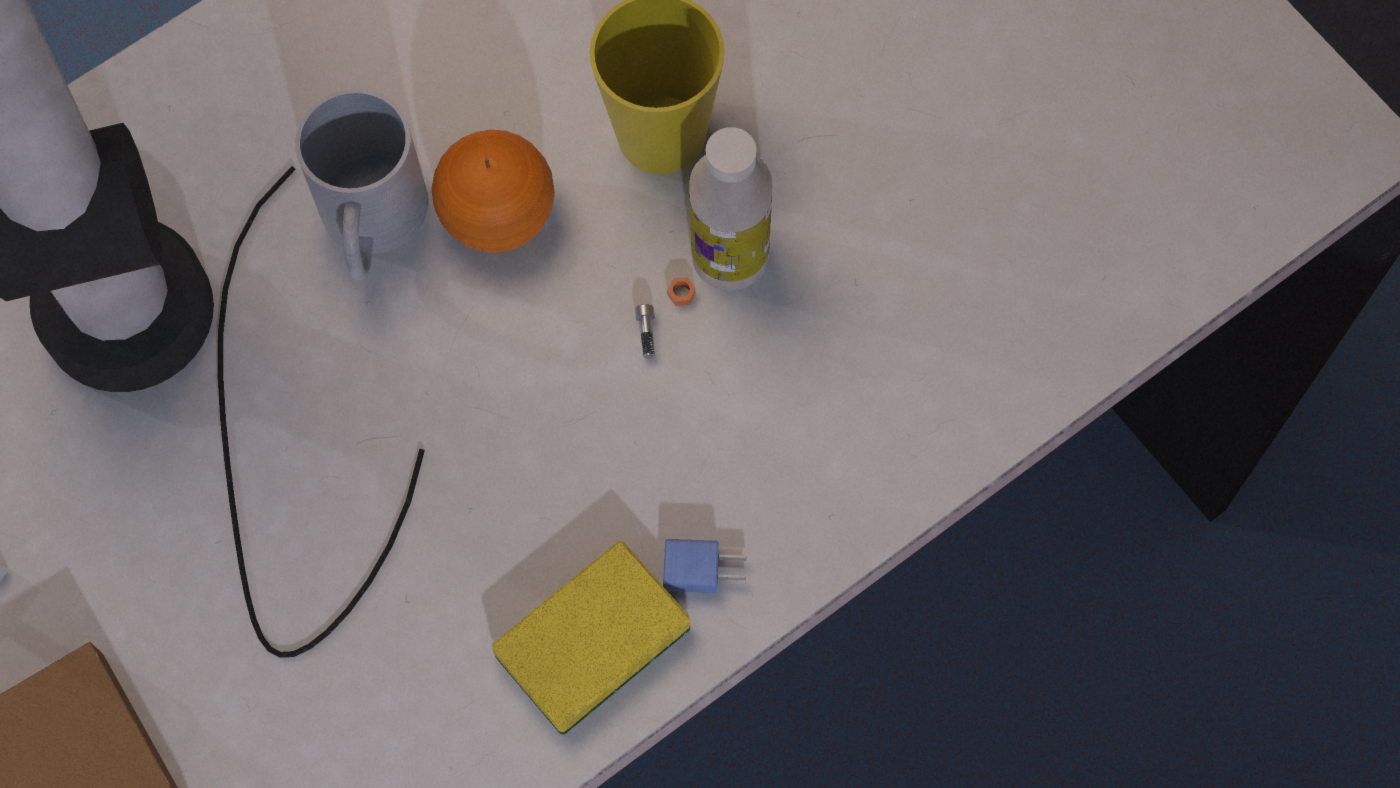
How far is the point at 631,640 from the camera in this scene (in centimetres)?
140.0

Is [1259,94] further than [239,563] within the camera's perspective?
Yes

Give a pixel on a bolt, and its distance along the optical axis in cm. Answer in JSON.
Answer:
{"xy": [646, 329], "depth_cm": 148.5}

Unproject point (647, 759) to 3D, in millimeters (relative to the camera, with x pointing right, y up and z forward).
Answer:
(-50, -346, 2199)

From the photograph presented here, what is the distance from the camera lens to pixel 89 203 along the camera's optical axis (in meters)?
1.32

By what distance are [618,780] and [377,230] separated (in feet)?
2.82

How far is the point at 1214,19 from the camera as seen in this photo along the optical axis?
1.57 metres

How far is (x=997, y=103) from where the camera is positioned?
5.086 feet

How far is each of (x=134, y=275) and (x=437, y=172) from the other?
0.661ft

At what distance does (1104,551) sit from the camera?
89.21 inches

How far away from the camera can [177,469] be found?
1.47 m

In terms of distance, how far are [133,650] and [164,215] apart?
11.55 inches

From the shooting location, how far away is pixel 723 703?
87.29 inches

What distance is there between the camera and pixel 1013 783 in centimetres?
218.8

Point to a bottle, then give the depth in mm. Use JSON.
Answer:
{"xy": [730, 211], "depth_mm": 1399}

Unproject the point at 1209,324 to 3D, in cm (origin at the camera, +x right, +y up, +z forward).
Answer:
(32.8, 4.5, 149.6)

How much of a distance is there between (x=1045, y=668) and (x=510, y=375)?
0.91 metres

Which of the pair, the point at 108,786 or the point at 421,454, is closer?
the point at 108,786

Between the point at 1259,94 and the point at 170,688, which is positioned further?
the point at 1259,94
